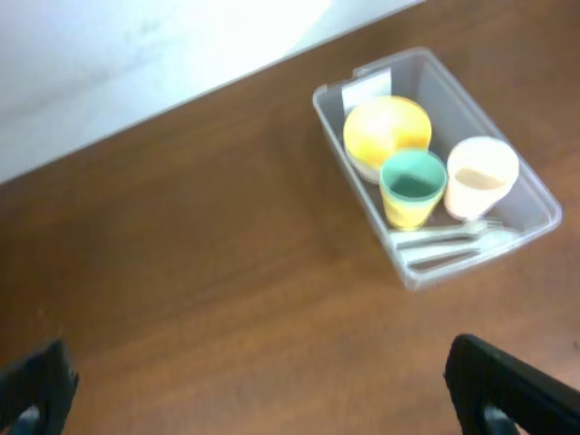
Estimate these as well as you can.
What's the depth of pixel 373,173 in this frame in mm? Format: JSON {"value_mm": 564}
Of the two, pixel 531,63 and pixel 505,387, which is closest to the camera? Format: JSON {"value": "pixel 505,387"}
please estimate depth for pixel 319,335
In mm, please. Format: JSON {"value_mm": 526}
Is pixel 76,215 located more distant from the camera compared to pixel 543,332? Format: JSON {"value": true}
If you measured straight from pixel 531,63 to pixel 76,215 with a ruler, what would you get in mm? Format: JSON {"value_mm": 815}
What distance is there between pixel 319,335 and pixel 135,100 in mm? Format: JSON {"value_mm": 538}
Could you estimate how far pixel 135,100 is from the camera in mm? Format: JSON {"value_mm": 721}
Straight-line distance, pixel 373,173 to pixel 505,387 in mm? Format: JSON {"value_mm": 502}
